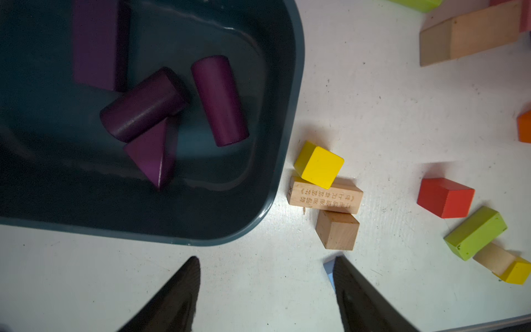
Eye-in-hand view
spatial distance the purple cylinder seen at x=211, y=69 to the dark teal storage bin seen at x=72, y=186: 14.2 cm
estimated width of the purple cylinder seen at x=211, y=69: 2.8 cm
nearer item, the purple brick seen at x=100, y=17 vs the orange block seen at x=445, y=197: the purple brick
